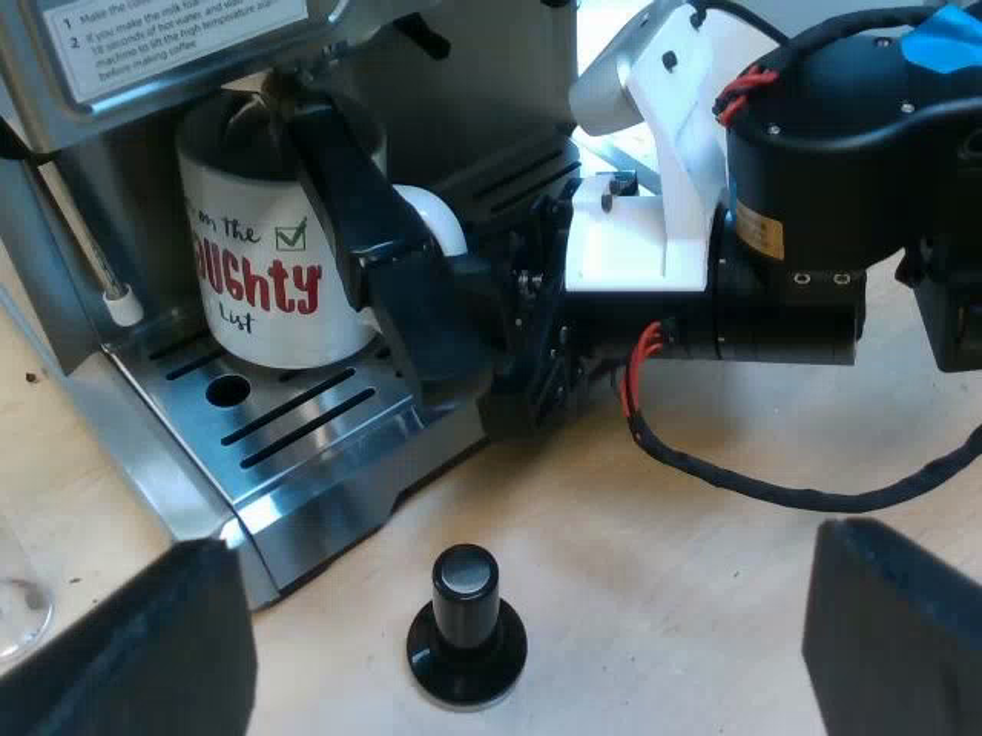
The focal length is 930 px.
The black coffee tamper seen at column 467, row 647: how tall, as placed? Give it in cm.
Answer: The black coffee tamper seen at column 467, row 647 rises 6.9 cm from the table.
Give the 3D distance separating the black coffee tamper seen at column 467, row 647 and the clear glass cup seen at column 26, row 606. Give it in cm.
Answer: The distance of the black coffee tamper seen at column 467, row 647 from the clear glass cup seen at column 26, row 606 is about 18.0 cm.
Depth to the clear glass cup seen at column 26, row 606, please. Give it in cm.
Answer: The distance from the camera to the clear glass cup seen at column 26, row 606 is 38.0 cm.
